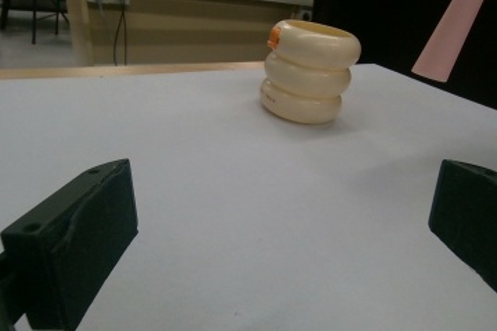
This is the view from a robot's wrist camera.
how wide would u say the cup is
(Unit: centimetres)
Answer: I'd put it at 9.9 centimetres.
